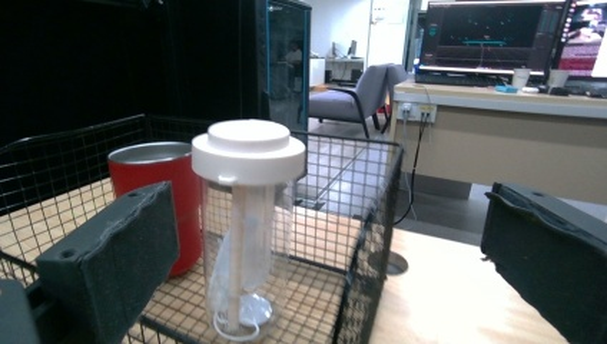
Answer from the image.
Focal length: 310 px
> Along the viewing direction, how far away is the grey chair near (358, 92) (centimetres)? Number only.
322.1
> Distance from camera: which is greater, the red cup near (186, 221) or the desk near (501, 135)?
desk
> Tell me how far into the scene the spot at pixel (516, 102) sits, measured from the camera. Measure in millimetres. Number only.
1271
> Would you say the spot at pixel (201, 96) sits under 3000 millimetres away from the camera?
yes
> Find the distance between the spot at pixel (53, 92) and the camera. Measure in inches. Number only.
41.9
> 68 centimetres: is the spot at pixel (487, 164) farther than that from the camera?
yes
